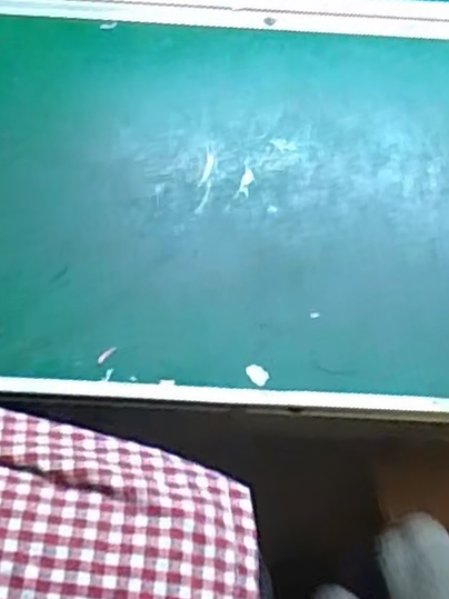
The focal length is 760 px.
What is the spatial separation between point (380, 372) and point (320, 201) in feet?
0.460

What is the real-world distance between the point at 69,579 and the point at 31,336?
19.4 cm

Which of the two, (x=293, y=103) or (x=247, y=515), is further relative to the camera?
(x=293, y=103)

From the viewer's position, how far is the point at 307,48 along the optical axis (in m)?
0.622

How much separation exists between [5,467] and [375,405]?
0.743ft

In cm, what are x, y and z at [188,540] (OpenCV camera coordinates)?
(-1.6, 11.0, 37.3)

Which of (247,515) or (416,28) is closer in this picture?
(247,515)

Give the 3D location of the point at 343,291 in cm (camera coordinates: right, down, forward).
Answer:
(8.4, -0.6, 53.0)

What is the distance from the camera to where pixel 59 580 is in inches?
13.98

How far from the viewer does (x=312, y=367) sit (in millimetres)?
503

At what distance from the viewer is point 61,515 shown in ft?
1.225

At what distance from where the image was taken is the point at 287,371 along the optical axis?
1.649ft

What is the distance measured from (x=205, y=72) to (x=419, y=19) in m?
0.199

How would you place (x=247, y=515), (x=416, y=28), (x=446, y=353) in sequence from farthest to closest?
(x=416, y=28)
(x=446, y=353)
(x=247, y=515)

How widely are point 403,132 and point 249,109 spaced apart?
0.412ft

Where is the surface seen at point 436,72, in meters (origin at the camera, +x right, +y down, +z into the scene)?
(0.179, -0.191, 0.609)

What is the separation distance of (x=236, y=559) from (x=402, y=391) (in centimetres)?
16.9

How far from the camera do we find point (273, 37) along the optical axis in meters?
0.628

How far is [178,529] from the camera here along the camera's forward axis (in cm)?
37.5

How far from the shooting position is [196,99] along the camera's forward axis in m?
0.598

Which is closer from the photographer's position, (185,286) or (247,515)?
(247,515)

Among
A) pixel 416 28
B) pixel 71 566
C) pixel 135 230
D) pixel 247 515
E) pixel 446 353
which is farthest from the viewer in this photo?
pixel 416 28

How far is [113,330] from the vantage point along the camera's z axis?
20.34 inches
